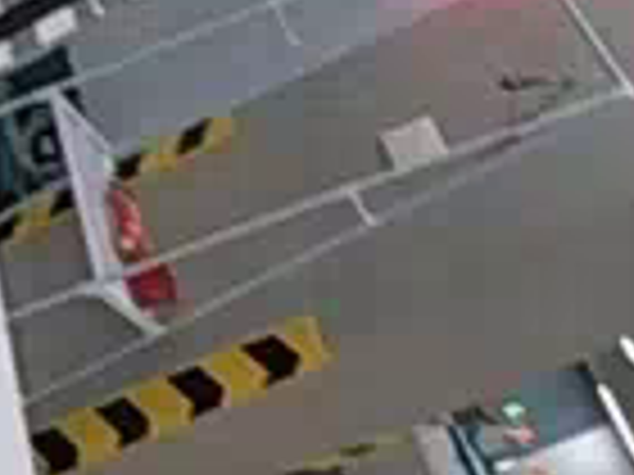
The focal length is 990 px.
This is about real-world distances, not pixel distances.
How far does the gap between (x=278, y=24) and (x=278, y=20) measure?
0.53 inches

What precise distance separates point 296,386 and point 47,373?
1.931ft

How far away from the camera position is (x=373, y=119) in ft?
7.775

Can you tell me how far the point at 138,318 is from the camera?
2121 mm

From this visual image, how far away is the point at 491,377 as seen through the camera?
8.694 ft

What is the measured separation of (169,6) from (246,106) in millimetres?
440

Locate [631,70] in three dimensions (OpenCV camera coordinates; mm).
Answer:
(667, -363, 2213)

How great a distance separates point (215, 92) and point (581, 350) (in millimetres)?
1175

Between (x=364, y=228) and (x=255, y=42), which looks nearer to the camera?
(x=364, y=228)

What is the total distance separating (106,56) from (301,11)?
1.859 feet

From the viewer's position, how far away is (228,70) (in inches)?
99.70

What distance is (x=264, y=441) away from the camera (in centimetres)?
252.4

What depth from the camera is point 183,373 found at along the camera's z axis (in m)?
2.211

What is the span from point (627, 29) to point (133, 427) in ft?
4.652

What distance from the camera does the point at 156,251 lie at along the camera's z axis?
93.73 inches

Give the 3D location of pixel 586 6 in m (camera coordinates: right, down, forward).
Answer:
(0.600, -0.526, 2.313)

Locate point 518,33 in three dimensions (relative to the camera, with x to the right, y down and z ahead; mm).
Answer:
(459, -476, 2360)

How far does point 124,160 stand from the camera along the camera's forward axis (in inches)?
99.89

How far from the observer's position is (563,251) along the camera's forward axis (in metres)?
2.173

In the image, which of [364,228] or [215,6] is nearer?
[364,228]
